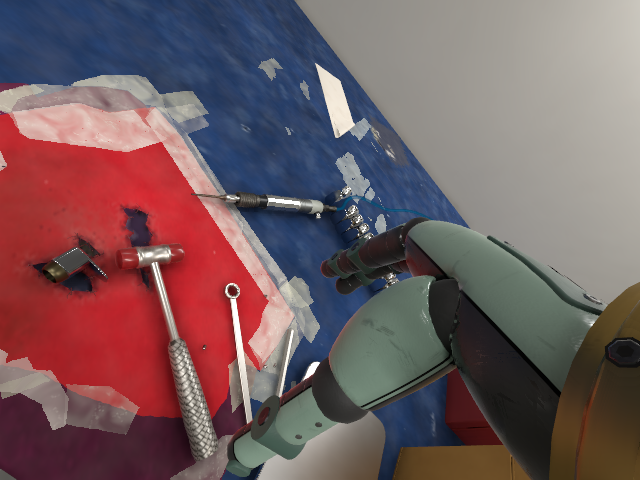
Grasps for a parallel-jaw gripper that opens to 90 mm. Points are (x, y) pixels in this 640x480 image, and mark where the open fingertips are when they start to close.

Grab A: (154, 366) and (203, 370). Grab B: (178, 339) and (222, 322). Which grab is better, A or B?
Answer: A

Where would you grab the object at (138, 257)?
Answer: [[153, 351], [191, 339]]

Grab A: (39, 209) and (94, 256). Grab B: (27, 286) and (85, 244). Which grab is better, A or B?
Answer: B

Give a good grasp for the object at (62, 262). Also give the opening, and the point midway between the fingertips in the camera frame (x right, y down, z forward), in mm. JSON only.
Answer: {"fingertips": [[37, 287], [94, 255]], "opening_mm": 53, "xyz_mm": [-241, 29, 297]}

